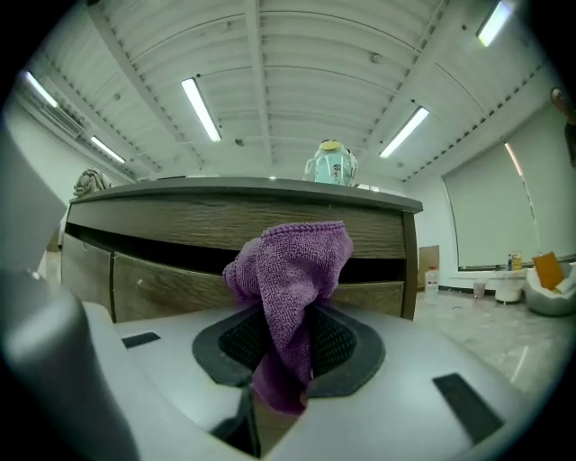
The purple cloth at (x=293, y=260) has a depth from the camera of 0.085 m.
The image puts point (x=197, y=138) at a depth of 2.246 m.
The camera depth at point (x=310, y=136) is 2.289 m.
